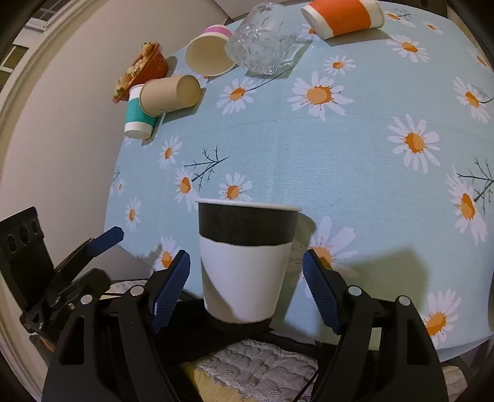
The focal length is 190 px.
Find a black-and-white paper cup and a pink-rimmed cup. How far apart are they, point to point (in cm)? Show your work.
Black-and-white paper cup: at (244, 239), depth ~ 10.0 cm
Pink-rimmed cup: at (206, 57), depth ~ 20.5 cm
Offset across the image ~ 23.4 cm
Depth offset = 20.5 - 10.0 = 10.5 cm
Straight-line distance = sqrt(offset across the image**2 + depth offset**2) = sqrt(23.4**2 + 10.5**2) = 25.6 cm
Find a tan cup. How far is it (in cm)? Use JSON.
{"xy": [169, 94], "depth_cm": 21.8}
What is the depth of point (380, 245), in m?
0.112
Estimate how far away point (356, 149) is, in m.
0.132
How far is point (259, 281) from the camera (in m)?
0.106
